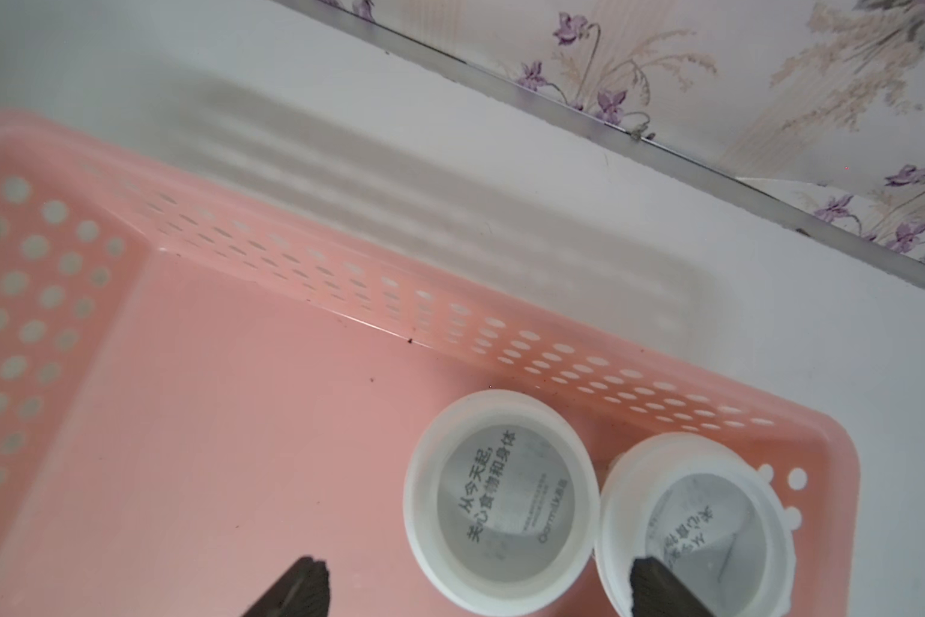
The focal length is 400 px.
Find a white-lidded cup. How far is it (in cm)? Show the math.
Pixel: (500, 488)
Edge pixels: (404, 484), (598, 523)
Apparent span = sqrt((598 - 404)^2 + (523 - 484)^2) = 198 px
True span: about 6.8 cm
Depth = focal length * true span / apparent span = 400 * 6.8 / 198 = 13.7 cm
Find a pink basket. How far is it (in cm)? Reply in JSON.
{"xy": [176, 435], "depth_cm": 20.0}
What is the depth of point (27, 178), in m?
0.153
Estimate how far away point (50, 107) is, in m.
0.227
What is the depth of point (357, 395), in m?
0.215
